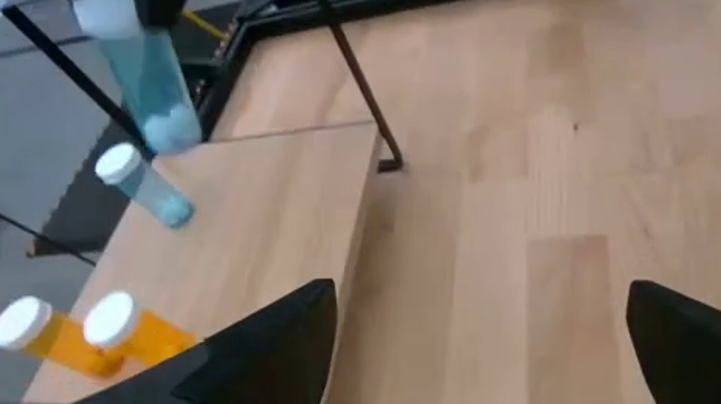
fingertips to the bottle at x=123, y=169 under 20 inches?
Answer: Yes.
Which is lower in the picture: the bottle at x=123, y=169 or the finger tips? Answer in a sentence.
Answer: In the picture, the finger tips appear lower than the bottle at x=123, y=169.
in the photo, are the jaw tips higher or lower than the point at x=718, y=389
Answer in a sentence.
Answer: The jaw tips are higher in the photo.
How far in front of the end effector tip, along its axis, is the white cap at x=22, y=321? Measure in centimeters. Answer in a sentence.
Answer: Only counting the approach direction, the white cap at x=22, y=321 is forward of the fingertip plane by 11.7 centimeters.
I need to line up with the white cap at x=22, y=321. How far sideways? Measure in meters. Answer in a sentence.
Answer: The lateral move that lines the hand up with the white cap at x=22, y=321 is 0.215 meters left.
